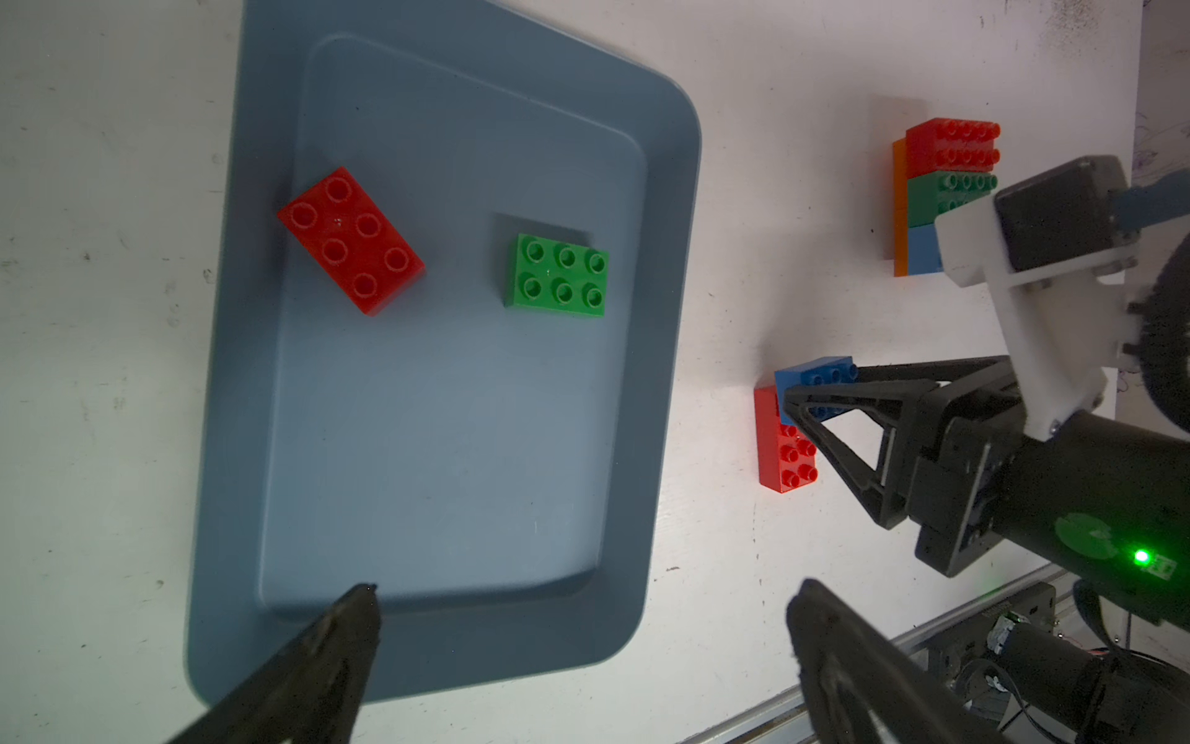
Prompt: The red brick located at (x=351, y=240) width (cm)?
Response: It's about 3 cm across.

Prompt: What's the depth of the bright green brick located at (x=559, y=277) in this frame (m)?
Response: Maybe 0.21 m.

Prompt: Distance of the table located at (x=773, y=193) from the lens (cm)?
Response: About 28 cm.

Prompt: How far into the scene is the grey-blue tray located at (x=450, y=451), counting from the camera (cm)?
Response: 21 cm.

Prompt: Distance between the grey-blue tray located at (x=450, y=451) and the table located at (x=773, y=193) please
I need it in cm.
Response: roughly 25 cm

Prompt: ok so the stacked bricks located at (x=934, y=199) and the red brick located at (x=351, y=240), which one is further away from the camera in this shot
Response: The stacked bricks is the farther one.

